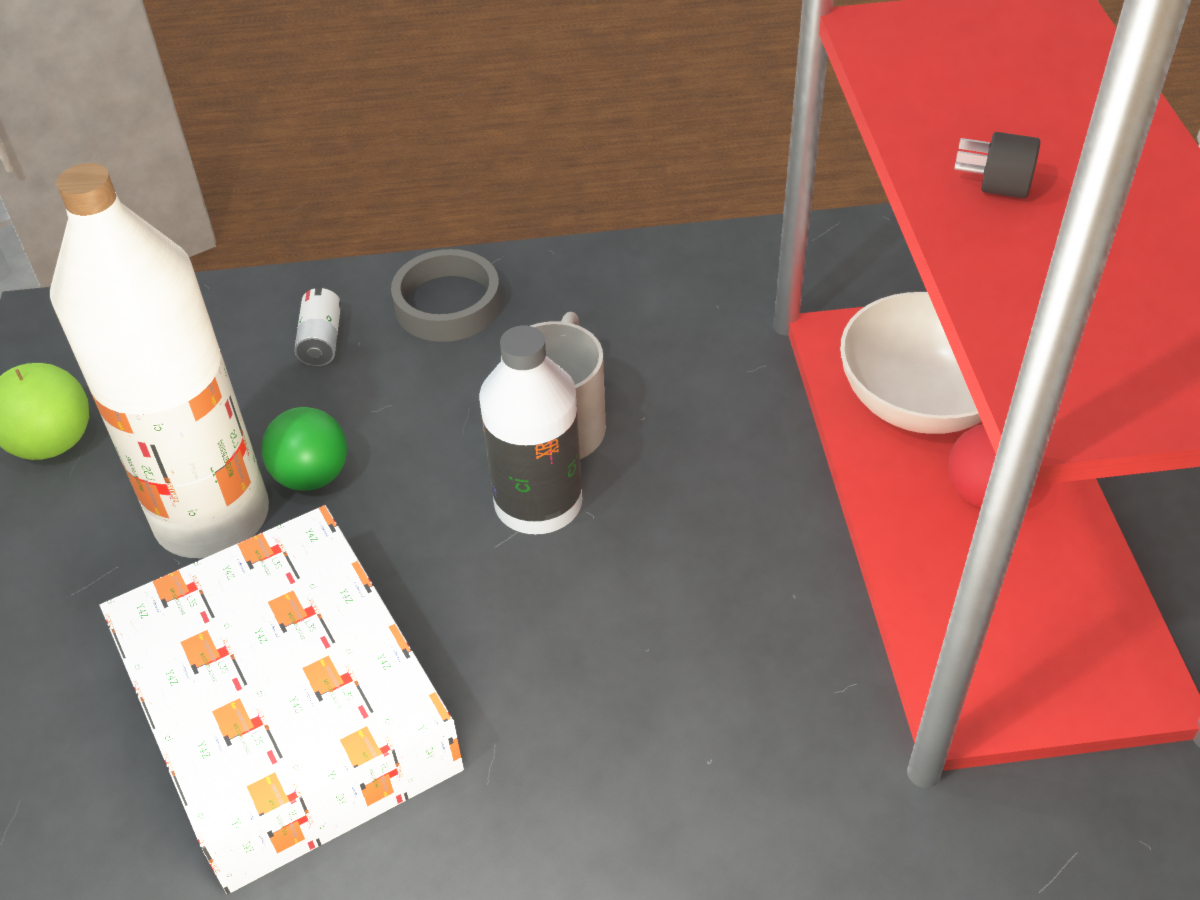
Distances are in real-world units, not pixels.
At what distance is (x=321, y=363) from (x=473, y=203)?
171.6 centimetres

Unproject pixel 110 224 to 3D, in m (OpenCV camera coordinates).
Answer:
(-0.292, -0.135, 0.815)

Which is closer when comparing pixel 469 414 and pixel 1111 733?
pixel 1111 733

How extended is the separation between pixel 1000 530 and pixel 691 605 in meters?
0.33

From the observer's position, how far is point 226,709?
845mm

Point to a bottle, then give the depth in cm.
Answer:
(531, 436), 93.1 cm

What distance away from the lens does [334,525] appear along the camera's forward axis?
94.0cm

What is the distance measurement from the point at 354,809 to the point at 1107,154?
22.99 inches

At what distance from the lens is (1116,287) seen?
2.410 ft

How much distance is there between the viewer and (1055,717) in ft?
2.89

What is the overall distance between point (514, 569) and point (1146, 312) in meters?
0.47

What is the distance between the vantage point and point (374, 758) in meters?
0.82

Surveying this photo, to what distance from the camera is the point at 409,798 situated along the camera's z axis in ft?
2.85

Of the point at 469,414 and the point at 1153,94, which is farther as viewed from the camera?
the point at 469,414

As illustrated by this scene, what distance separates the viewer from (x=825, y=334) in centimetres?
112.5

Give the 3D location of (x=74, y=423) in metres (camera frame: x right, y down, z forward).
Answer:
(-0.404, -0.020, 1.049)

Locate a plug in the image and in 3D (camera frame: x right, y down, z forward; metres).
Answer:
[1001,163], at (0.226, -0.161, 0.766)

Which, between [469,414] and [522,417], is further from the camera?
[469,414]

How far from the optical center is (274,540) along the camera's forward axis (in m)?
0.93
